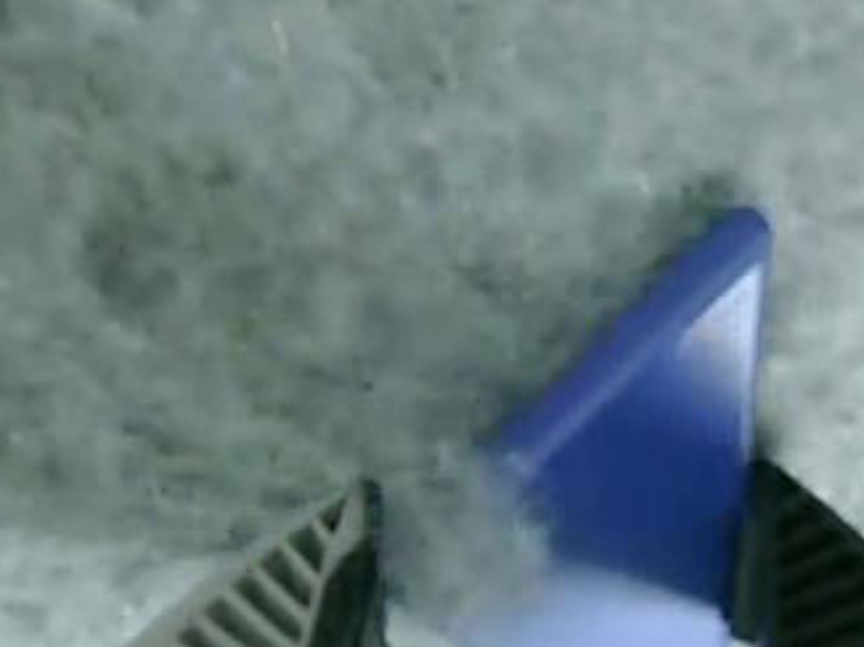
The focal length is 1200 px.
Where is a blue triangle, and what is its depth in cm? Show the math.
Location: (632, 468)
Edges: (513, 489), (740, 513)
Apparent size = sqrt((740 - 513)^2 + (513 - 489)^2) = 228 px
True size ≈ 2.2 cm
Depth = focal length * true size / apparent size = 1200 * 2.2 / 228 = 11.6 cm
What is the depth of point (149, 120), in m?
0.10
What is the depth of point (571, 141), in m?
0.10
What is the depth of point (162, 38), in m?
0.10
